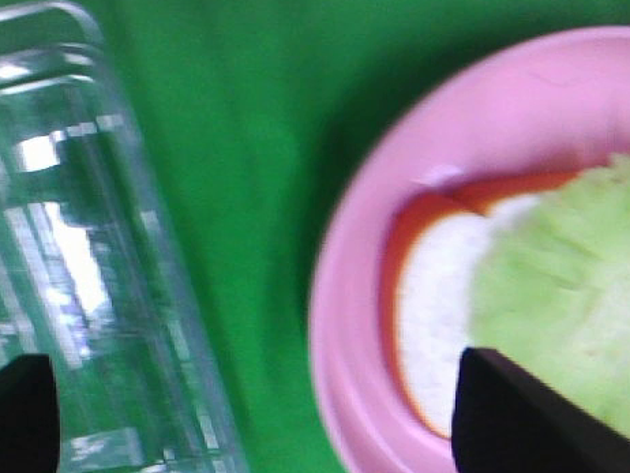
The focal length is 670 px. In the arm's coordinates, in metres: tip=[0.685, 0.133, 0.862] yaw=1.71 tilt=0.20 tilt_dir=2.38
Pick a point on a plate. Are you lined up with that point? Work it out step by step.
Plate: at (561, 101)
Where the gripper would land: (192, 225)
Error right in the picture ≈ 0.134 m
Error up in the picture ≈ 0.046 m
Picture right, in the arm's axes = (cos(yaw), sin(yaw)) = (cos(1.71), sin(1.71)) = (-0.139, 0.990)
Picture up, in the arm's axes = (-sin(yaw), cos(yaw)) = (-0.990, -0.139)
Move = error right × picture right + error up × picture up = 0.134 × (-0.139, 0.990) + 0.046 × (-0.990, -0.139) = (-0.064, 0.126) m
Target = tip + move = (0.685, 0.133) + (-0.064, 0.126) = (0.621, 0.259) m
Distance to move = √((-0.064)² + 0.126²) = 0.141 m
Lined up (within 0.02 m)? 0.141 ≥ 0.02, so no
